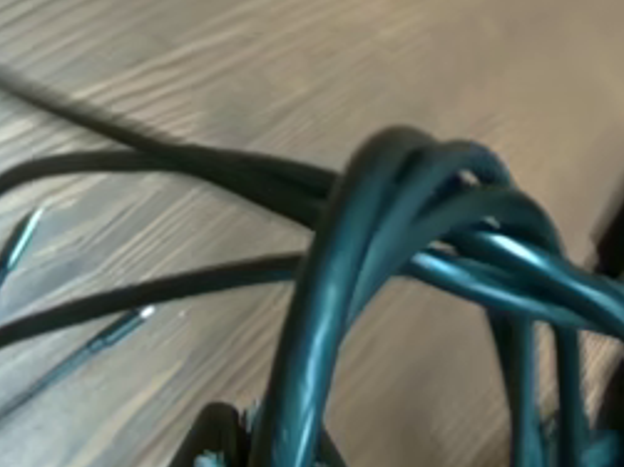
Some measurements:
Q: How much distance separates the camera from the surface at (264, 93)? Reply in plain English.
A: Measured from the camera, the surface at (264, 93) is 20.7 inches away.
Q: Depth reading at the surface at (152, 324)? Reply in plain English.
A: Seen from the camera, the surface at (152, 324) lies at a depth of 18.2 inches.
Q: What's the difference between how far the surface at (560, 78) is and how far the surface at (68, 445) is from the camera? Reply in plain English.
A: From the viewpoint, the surface at (560, 78) is farther than the surface at (68, 445) by approximately 10.4 inches.
Q: How far away does the surface at (575, 175) sit from the point where this was shot? Reply in plain English.
A: From where the picture was taken, the surface at (575, 175) is about 26.7 inches away.
Q: Kindly provide the distance between the surface at (70, 450) and the surface at (152, 324). Reply in plain English.
A: A straight line from the surface at (70, 450) to the surface at (152, 324) would be 3.1 inches long.
